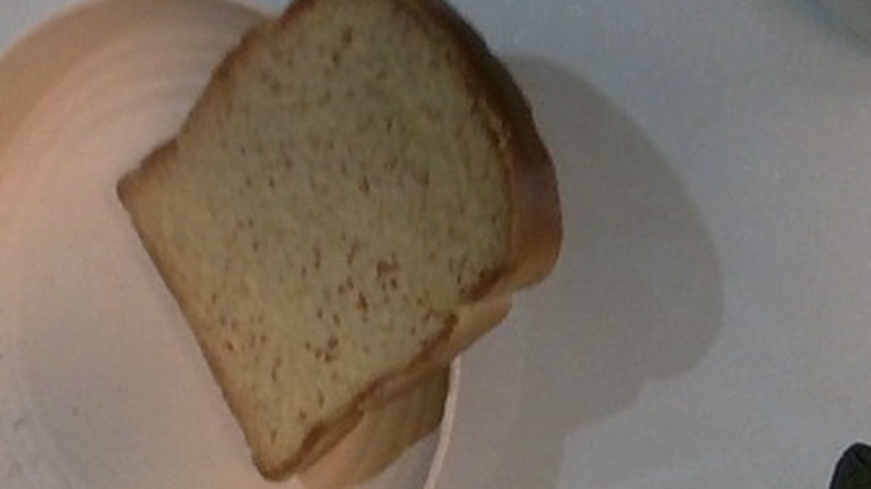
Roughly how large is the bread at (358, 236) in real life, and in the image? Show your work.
Actual span ≈ 11.2 cm
Endpoints: (227, 52), (450, 365)
Apparent span = √((450 - 227)² + (365 - 52)²) = 384 px
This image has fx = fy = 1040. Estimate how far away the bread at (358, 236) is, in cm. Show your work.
Depth = focal length × actual span / apparent span = 1040 × 11.2 / 384 = 30.3 cm
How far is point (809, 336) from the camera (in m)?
0.280
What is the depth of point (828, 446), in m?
0.277
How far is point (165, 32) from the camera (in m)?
0.356
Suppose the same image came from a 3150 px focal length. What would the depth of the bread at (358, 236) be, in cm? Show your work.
Depth = focal length × actual span / apparent span = 3150 × 11.2 / 384 = 91.9 cm
